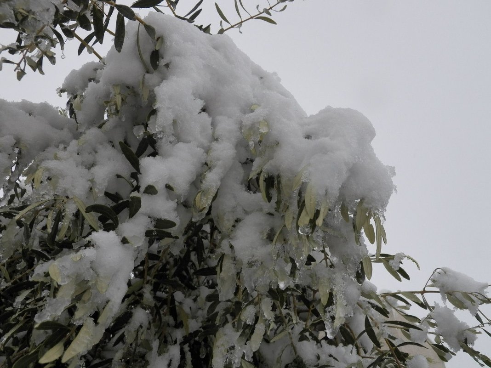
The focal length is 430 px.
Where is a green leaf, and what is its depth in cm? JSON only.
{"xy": [119, 33], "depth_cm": 52.3}
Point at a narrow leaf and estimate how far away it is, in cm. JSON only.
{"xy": [98, 23], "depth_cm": 51.6}
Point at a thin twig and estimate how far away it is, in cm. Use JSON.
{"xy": [88, 46], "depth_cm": 62.8}
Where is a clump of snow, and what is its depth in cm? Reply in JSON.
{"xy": [459, 287], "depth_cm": 57.7}
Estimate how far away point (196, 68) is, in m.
0.562
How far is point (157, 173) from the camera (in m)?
0.480
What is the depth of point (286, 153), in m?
0.486
